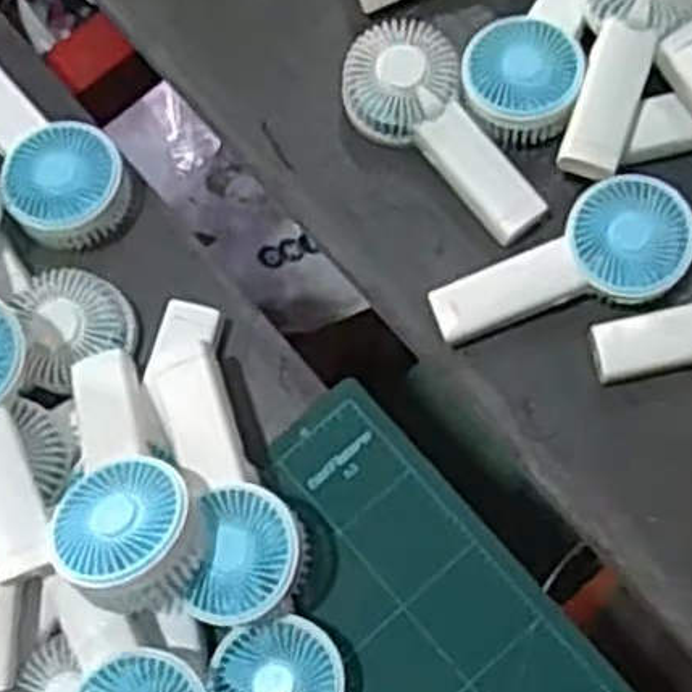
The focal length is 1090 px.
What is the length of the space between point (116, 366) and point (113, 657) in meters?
0.142

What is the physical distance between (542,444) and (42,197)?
300mm

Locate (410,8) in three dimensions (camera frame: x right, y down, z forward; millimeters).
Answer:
(38, -198, 636)

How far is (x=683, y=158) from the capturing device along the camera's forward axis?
60.0cm

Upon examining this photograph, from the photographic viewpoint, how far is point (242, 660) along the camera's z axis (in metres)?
0.526

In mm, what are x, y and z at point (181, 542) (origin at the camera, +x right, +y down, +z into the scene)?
(-71, 85, 469)

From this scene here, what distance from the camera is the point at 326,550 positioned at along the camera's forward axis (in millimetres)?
567

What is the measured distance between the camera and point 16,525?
1.630ft

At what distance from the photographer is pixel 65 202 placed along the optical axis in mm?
589

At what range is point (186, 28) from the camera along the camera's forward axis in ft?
2.082

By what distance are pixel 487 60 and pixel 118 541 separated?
12.52 inches

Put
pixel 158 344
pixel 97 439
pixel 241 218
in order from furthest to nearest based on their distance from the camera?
pixel 241 218, pixel 158 344, pixel 97 439

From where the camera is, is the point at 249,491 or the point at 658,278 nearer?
the point at 249,491

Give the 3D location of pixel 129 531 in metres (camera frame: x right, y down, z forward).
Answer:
(-0.093, 0.080, 0.471)

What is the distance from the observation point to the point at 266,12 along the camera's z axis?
641mm

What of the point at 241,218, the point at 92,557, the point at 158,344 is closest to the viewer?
the point at 92,557

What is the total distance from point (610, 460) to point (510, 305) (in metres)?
0.099

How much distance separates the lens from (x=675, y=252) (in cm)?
56.1

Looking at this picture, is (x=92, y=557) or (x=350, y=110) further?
(x=350, y=110)

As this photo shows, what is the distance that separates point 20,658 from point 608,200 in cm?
37.4

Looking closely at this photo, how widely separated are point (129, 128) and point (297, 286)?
0.825 feet

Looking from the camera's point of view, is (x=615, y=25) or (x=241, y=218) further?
(x=241, y=218)

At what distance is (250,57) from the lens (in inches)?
25.01
